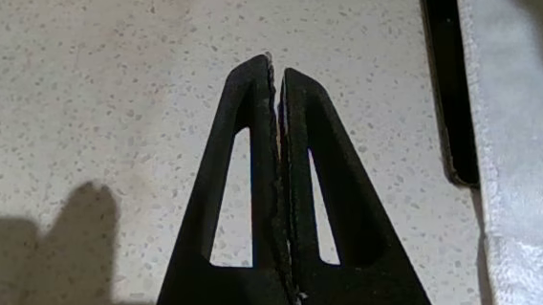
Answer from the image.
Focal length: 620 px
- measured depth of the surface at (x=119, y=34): 0.315 meters
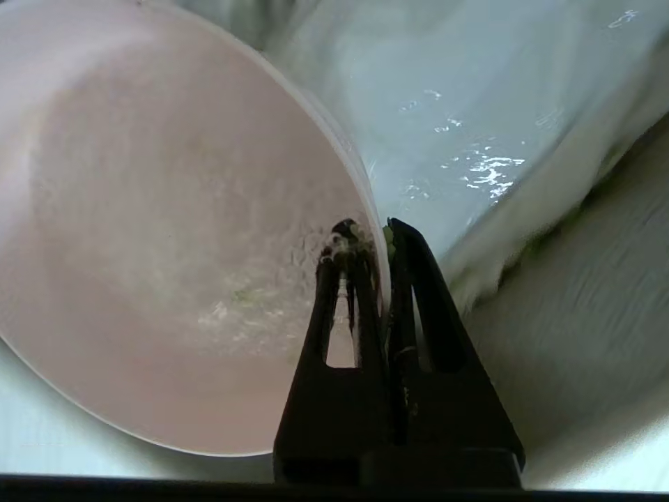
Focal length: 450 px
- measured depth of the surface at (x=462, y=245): 0.385 meters
